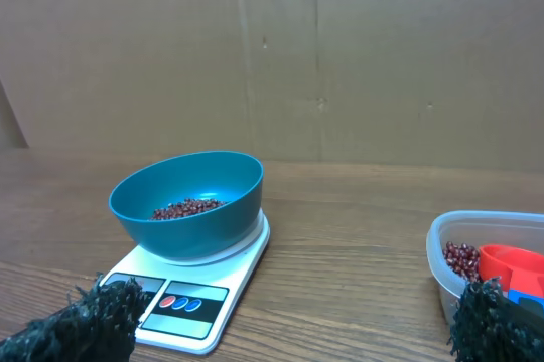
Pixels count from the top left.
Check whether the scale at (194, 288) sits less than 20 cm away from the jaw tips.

no

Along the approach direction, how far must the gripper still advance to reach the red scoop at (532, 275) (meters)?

0.122 m

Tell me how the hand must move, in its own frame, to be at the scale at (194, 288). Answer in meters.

0.110 m left, 0.165 m down, 0.180 m forward

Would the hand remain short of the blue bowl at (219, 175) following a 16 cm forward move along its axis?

yes

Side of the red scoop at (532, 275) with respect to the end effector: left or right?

right

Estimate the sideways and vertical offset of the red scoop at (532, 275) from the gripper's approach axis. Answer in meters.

0.172 m right, 0.096 m down

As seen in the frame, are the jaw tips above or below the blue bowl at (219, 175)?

below

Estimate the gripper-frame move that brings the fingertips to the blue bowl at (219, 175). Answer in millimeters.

116 mm left, 109 mm down, 335 mm forward

